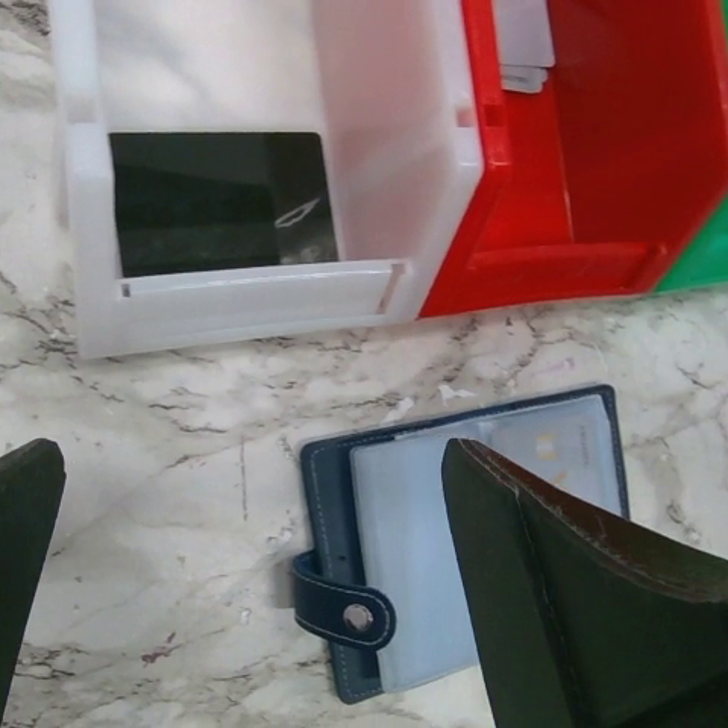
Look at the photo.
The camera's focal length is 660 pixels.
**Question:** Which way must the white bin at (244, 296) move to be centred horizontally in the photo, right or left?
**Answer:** right

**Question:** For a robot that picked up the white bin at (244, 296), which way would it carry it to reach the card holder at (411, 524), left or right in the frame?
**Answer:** right

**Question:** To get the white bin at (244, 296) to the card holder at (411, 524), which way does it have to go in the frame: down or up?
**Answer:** down

